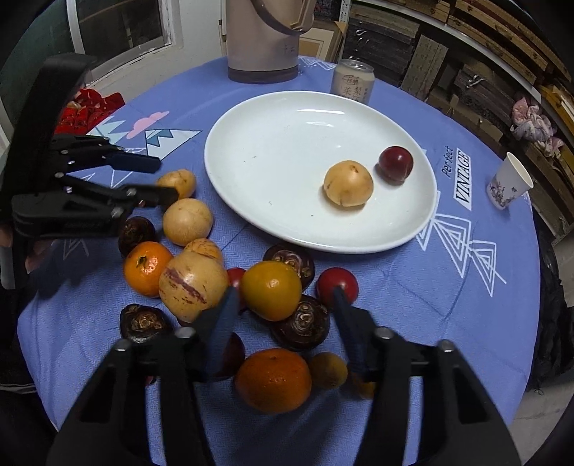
Does the yellow-orange fruit near column 271, row 289 miss out on being the more distant of it and the dark red plum from the lens?
=> Yes.
If both were identical tools, which would look smaller to this wrist camera, the tan round fruit near column 348, row 183 or the yellow-orange fruit near column 271, row 289?
=> The tan round fruit.
To blur out the dark red plum for privacy, which half of the image should I blur, left or right?
=> Right.
To place a cup beside the yellow-orange fruit near column 271, row 289 on the side away from the dark red plum, should it go left or right of the yellow-orange fruit near column 271, row 289 in the image?
=> Left.
